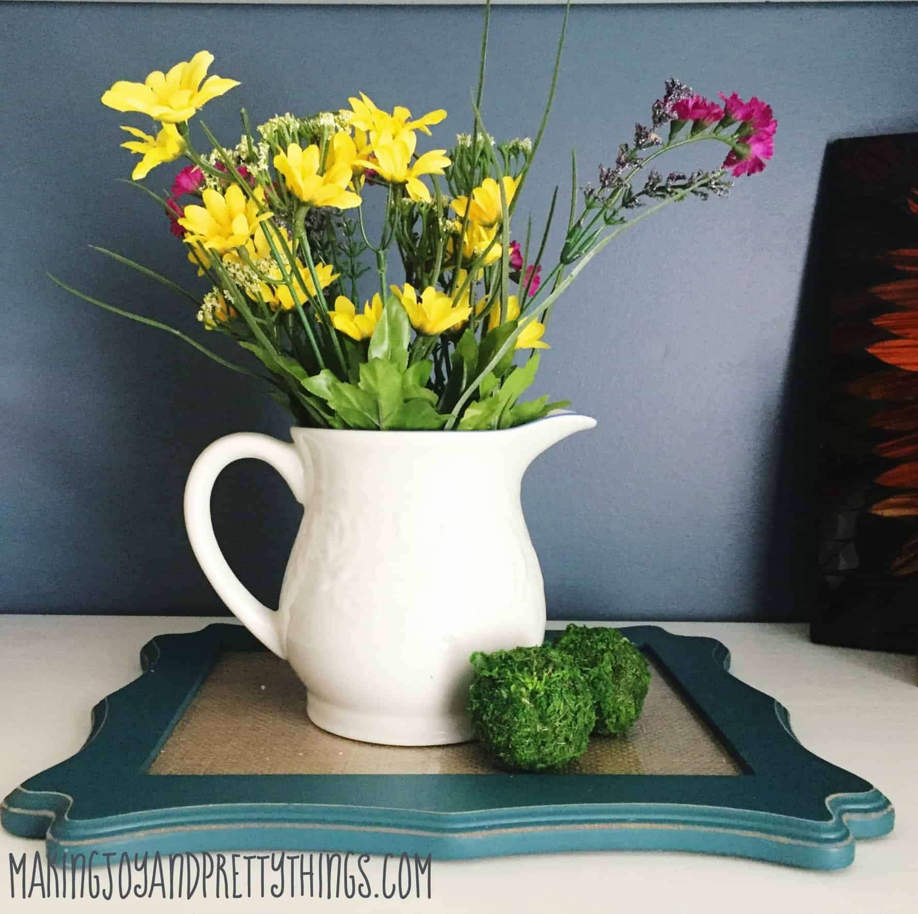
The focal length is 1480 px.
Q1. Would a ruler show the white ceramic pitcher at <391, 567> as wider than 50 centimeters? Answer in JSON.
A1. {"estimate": false}

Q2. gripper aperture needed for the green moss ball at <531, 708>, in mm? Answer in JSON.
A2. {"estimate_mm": 71}

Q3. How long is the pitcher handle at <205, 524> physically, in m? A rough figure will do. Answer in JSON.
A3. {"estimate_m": 0.12}

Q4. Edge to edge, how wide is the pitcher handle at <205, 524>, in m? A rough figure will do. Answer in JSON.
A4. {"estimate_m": 0.06}

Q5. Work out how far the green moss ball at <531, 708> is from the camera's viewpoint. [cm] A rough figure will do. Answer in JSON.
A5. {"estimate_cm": 71}

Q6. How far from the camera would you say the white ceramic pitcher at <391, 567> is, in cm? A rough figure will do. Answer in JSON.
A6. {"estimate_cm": 76}

